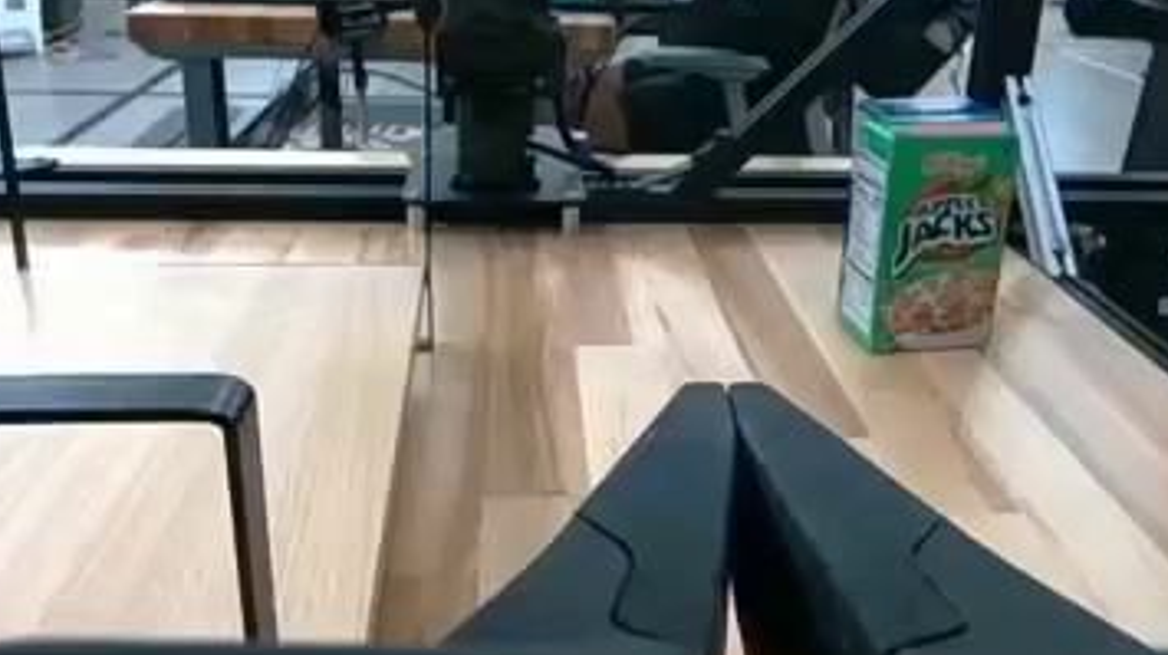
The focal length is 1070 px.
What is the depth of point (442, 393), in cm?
52.9
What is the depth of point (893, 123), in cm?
55.9
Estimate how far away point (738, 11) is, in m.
2.039
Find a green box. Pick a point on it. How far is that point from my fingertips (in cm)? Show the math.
Where the fingertips would meet: at (737, 435), depth ≈ 11.0 cm
Green box: at (936, 156), depth ≈ 55.9 cm
Forward = object depth - fingertip depth = 55.9 - 11.0 = 44.9 cm
Right of the fingertips ≈ 14.6 cm
Down from the fingertips ≈ -6.8 cm
Straight-line distance = √(forward² + right² + down²) = √(44.9² + 14.6² + (-6.8)²) = 47.7 cm
